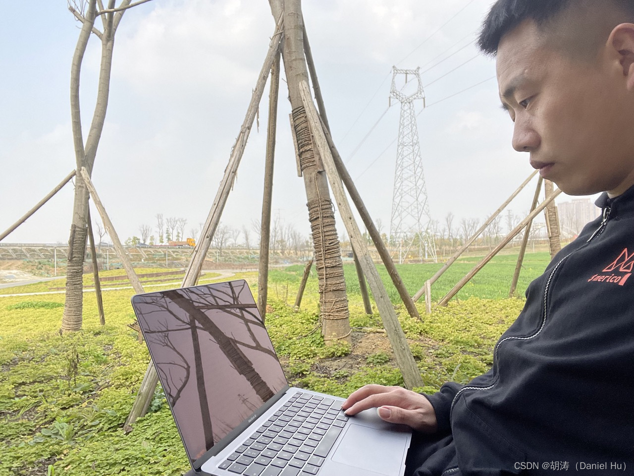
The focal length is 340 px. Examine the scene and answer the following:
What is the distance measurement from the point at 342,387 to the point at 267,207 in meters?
1.84

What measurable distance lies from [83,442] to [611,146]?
86.3 inches

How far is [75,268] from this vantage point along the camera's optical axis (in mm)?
3680

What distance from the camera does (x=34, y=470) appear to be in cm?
143

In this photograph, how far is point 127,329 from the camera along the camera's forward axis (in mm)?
3623

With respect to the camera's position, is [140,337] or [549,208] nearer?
[140,337]

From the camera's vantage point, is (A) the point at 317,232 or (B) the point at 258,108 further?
(A) the point at 317,232

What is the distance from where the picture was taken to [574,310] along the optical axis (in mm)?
585

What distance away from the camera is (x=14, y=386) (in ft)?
7.38

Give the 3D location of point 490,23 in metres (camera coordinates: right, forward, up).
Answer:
(0.36, 0.70, 0.44)

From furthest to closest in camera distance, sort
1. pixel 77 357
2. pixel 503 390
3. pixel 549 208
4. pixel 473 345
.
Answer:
1. pixel 549 208
2. pixel 473 345
3. pixel 77 357
4. pixel 503 390

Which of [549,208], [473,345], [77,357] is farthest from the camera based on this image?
[549,208]

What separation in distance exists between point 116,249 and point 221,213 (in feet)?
4.61

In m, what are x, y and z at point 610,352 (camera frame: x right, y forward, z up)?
(0.43, 0.49, -0.17)

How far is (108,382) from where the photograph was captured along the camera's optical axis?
2.31m

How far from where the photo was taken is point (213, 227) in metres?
1.95

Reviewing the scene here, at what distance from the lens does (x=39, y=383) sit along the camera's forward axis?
2.31 meters

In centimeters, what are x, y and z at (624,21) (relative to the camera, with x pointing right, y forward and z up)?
(51, 56, 36)

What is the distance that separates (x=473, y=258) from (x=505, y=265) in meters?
1.30

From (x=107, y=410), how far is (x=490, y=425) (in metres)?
1.97

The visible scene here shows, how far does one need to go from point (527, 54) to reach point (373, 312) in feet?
11.1

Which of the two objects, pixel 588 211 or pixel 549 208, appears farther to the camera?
pixel 549 208

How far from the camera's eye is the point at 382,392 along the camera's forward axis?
2.72ft
